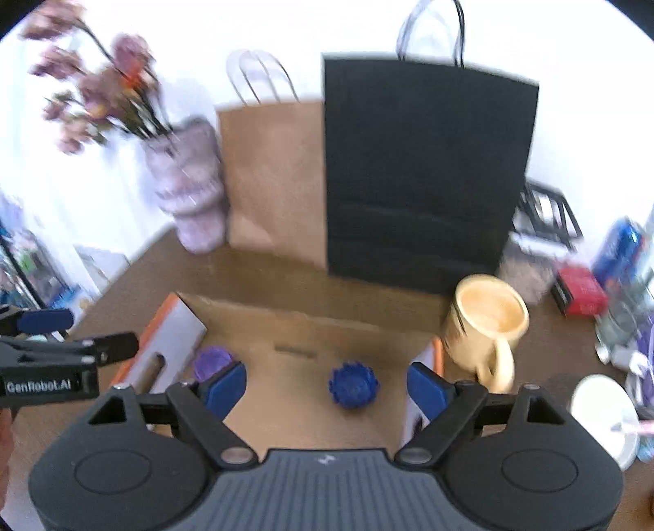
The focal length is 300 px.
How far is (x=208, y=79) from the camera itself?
0.405 m

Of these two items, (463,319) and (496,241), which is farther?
(496,241)

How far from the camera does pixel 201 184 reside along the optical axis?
467mm

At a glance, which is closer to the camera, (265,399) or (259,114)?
(265,399)

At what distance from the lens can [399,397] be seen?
12.94 inches

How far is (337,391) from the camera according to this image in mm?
321

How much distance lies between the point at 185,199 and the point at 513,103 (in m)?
0.504

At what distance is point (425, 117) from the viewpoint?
286mm

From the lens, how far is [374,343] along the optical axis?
342 mm

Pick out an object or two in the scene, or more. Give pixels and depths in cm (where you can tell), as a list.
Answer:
- black paper bag [425,172]: 32.9 cm
- pale yellow ceramic mug [487,327]
- flower vase [190,184]: 45.5 cm
- brown paper bag [274,176]: 44.4 cm

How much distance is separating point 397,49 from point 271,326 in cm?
41.3

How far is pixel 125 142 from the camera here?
0.549 meters

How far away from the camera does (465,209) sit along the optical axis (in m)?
0.340

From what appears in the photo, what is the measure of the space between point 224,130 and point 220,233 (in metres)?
0.203

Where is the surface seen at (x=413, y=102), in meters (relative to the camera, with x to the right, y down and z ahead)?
(0.094, -0.213, 0.278)

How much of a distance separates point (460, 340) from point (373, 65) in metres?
0.331

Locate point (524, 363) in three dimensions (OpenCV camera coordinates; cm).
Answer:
(26.3, 9.3, 34.1)
